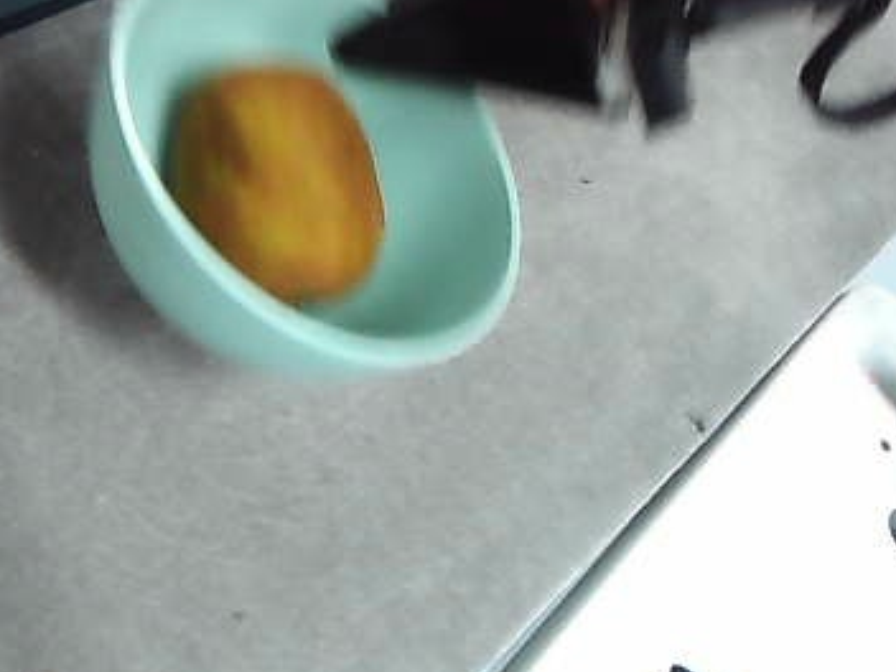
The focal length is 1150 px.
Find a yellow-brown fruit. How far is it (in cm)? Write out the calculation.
Position in the image: (273, 182)
Edges: (207, 76), (356, 285)
Apparent size = √((356 − 207)² + (285 − 76)²) = 257 px
Physical size ≈ 7.3 cm
Distance = focal length × physical size ÷ apparent size = 1150 × 7.3 ÷ 257 = 32.7 cm
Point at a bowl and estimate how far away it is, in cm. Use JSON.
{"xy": [418, 311], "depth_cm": 35.0}
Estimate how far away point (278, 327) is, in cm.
28.9
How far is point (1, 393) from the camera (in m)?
0.323
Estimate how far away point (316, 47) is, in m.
0.349
